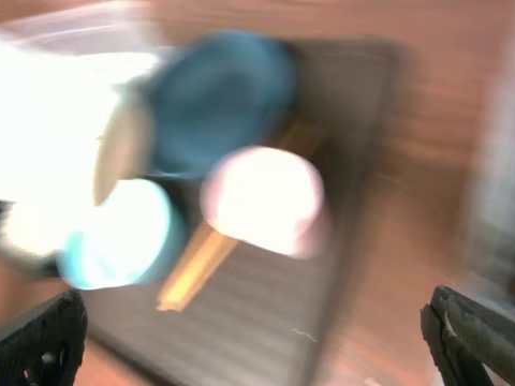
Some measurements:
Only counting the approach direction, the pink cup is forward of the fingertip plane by 17.3 centimetres.
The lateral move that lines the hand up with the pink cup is 0.8 centimetres to the right.
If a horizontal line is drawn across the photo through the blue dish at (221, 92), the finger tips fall below it.
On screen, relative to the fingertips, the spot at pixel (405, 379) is lower.
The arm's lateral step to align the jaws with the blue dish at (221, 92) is 4.0 centimetres to the left.
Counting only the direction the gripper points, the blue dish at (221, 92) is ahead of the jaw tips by 39.6 centimetres.
